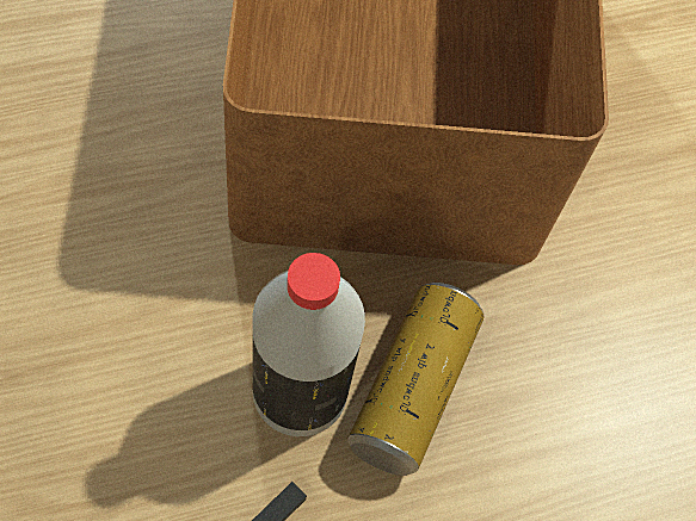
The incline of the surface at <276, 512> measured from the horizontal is 1°.
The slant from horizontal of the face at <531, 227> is 90°.
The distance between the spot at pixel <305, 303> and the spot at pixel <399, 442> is 0.160 m.
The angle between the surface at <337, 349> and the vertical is 29°.
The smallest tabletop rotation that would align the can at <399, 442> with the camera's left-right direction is 66°.
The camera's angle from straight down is 27°.
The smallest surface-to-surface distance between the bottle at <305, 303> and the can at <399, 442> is 0.013 m.
